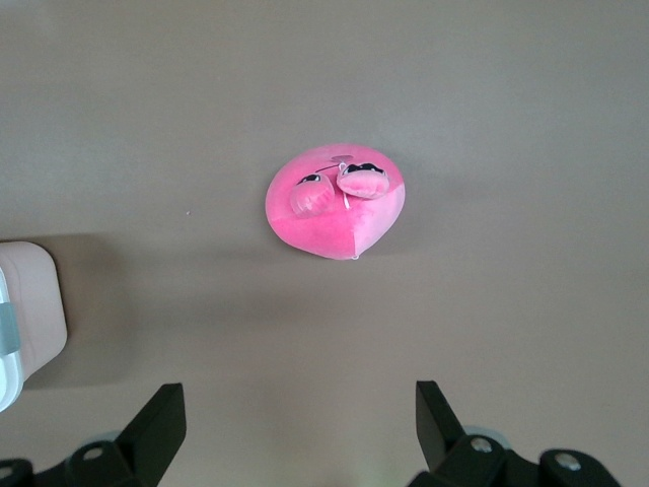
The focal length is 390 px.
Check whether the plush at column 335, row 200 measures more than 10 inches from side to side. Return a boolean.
false

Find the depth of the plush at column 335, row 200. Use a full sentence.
Along the camera's viewing axis, the plush at column 335, row 200 is 17.6 inches out.

